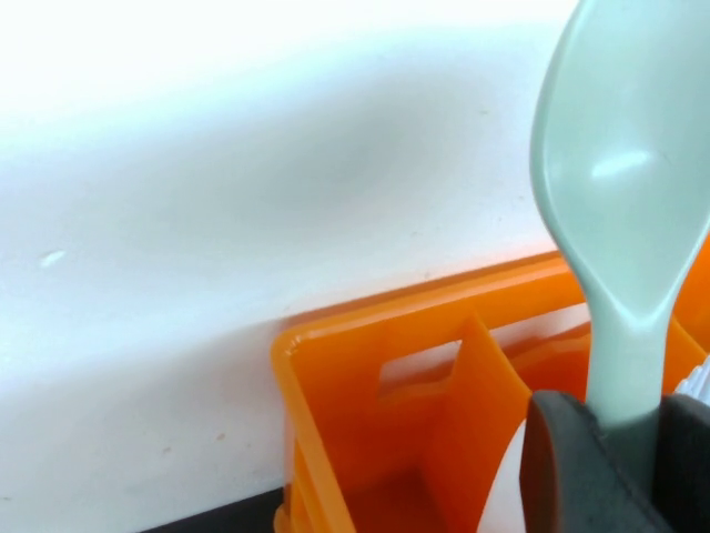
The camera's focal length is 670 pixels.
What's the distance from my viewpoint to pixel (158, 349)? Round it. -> The camera sees pixel (158, 349) at a depth of 24 centimeters.
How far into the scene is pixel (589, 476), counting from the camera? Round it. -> Seen from the camera, pixel (589, 476) lies at a depth of 8 centimeters.
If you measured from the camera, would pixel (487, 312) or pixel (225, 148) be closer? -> Between pixel (487, 312) and pixel (225, 148), the one closer to the camera is pixel (225, 148).
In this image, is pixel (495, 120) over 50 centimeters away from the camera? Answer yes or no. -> No
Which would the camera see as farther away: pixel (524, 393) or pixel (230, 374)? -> From the camera's viewpoint, the farther of pixel (524, 393) and pixel (230, 374) is pixel (230, 374).
